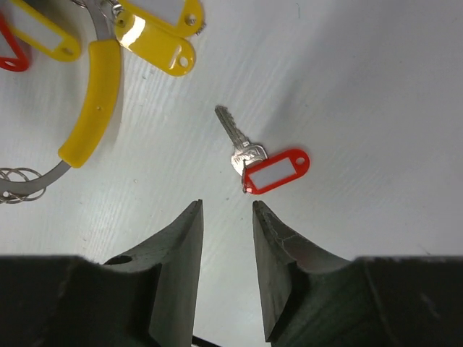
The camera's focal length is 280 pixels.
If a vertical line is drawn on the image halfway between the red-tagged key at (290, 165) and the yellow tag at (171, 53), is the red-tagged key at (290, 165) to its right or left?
Right.

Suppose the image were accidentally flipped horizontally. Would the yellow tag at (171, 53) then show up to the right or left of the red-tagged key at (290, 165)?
Right.

